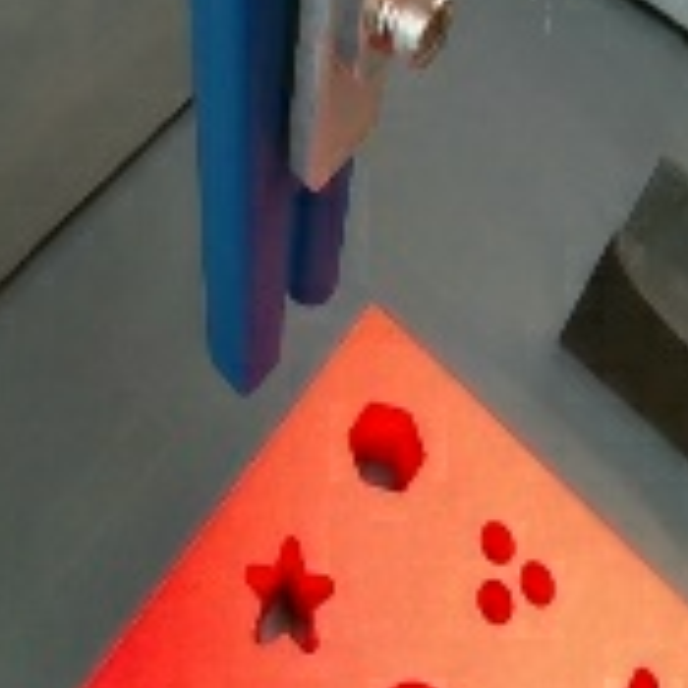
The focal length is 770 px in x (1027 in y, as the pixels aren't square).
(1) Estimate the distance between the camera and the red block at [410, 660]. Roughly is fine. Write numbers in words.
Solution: thirty-three centimetres
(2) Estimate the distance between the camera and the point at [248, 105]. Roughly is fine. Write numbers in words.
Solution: thirteen centimetres
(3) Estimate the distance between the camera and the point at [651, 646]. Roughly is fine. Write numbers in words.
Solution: thirty-five centimetres
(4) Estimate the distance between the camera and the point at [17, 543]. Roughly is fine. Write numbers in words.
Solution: thirty-seven centimetres
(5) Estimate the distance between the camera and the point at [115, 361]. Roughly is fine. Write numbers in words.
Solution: forty-two centimetres
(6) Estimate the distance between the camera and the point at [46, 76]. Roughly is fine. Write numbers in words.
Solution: forty-three centimetres
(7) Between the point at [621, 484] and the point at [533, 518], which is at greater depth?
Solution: the point at [621, 484]
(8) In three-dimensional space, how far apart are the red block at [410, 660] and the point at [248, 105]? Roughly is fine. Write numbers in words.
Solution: twenty-four centimetres
